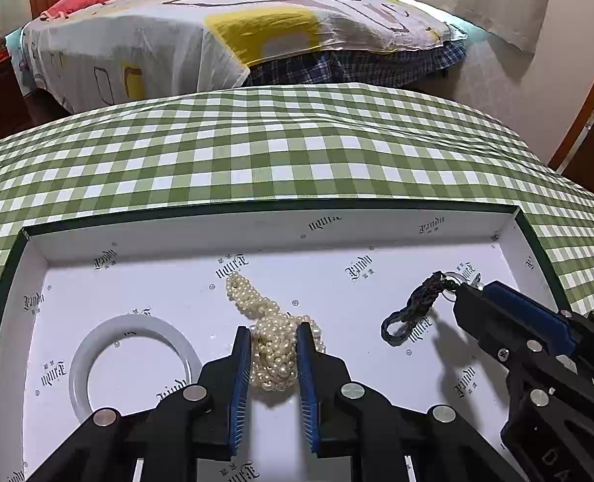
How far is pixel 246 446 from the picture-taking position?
105 millimetres

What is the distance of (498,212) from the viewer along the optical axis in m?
0.175

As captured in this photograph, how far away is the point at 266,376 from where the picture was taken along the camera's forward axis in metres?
0.117

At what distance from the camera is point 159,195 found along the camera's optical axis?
18.8 centimetres

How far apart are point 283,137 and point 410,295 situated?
14.9cm

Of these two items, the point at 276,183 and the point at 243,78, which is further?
the point at 243,78

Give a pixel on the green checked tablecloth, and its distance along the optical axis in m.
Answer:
(270, 149), 0.218 m

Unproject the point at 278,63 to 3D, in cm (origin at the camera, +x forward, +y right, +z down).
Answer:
(40.8, -2.4, -27.8)

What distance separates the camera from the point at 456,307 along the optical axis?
4.84 inches

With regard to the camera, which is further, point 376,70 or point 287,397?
point 376,70

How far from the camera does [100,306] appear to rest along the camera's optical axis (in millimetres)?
133

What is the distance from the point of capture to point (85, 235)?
0.133 m

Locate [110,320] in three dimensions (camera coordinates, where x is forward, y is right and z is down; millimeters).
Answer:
(124, -92, 39)

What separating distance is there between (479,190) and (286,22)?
36.5 cm

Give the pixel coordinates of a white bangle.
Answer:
[131,364]

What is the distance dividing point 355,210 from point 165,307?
0.363 feet

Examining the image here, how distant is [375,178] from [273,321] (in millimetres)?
140

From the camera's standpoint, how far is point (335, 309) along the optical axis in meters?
0.150

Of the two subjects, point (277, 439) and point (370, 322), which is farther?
point (370, 322)
